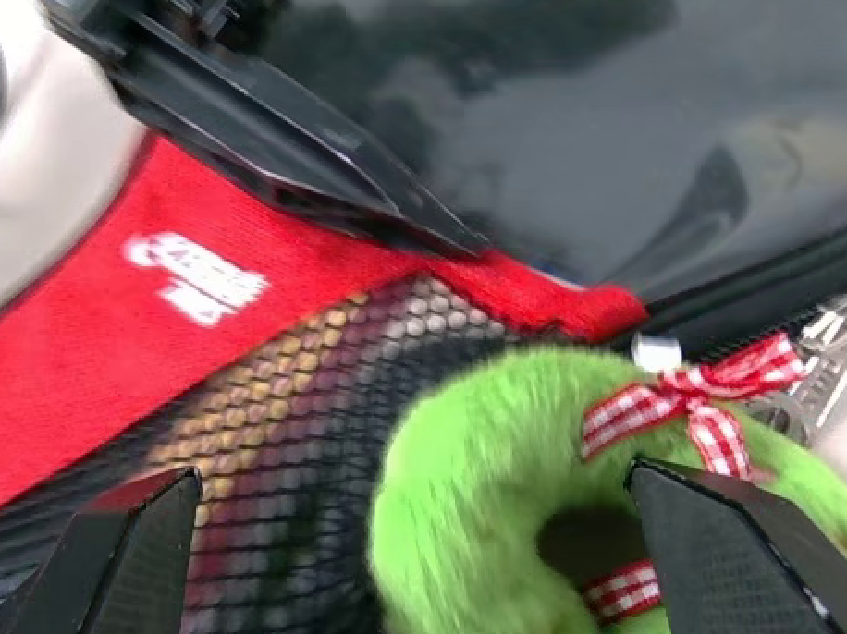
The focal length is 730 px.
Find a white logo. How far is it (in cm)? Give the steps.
Position in the image: (208, 287)
Endpoints: (177, 305), (204, 249)
Size in pixels = √((204 − 177)² + (305 − 249)²) = 62 px
True size ≈ 1.3 cm
Depth = focal length × true size / size in pixels = 730 × 1.3 / 62 = 15.3 cm
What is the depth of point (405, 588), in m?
0.103
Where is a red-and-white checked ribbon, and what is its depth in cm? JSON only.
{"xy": [766, 368], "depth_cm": 10.9}
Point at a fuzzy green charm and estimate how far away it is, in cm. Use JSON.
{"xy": [496, 629], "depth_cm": 10.1}
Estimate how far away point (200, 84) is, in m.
0.134
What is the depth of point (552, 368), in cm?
11.2
